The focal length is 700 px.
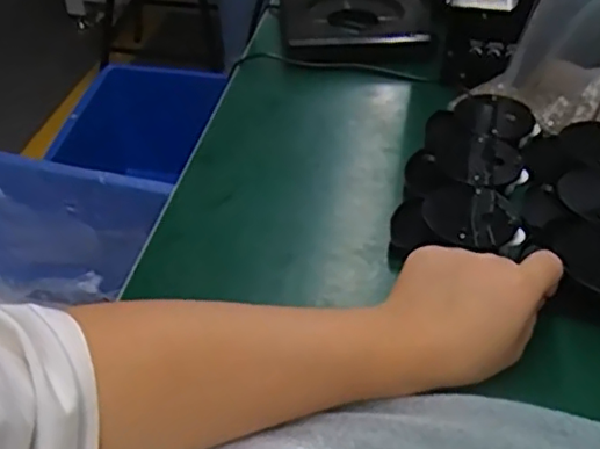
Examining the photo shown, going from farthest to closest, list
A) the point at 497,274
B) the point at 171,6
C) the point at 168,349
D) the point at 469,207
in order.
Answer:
the point at 171,6, the point at 469,207, the point at 497,274, the point at 168,349

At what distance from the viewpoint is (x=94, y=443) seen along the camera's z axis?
1.071 feet

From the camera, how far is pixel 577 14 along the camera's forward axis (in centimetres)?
53.9

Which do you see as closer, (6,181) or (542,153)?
(542,153)

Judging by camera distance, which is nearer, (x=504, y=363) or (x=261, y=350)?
(x=261, y=350)

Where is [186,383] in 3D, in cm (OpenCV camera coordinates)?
(-5.8, 8.0, 35.0)

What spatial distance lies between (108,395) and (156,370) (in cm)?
2.5

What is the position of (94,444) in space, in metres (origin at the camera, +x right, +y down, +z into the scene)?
(-0.097, 0.104, 0.327)

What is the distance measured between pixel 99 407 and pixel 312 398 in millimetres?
112

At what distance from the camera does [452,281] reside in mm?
396

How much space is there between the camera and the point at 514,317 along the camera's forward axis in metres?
0.39

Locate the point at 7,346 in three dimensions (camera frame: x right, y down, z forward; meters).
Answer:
(-0.131, 0.054, 0.306)

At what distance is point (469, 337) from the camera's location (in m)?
0.39

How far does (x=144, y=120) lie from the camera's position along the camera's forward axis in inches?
54.65

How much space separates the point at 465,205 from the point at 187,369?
0.24m

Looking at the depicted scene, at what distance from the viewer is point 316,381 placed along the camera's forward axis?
373 mm

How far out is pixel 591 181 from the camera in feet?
1.71

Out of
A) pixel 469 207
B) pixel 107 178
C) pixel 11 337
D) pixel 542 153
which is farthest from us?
pixel 107 178

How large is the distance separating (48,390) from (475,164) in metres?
0.36

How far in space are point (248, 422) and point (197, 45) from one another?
5.865 ft

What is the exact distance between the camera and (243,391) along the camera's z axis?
1.186 ft

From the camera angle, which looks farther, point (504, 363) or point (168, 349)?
point (504, 363)

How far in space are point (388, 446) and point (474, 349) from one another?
0.07 m
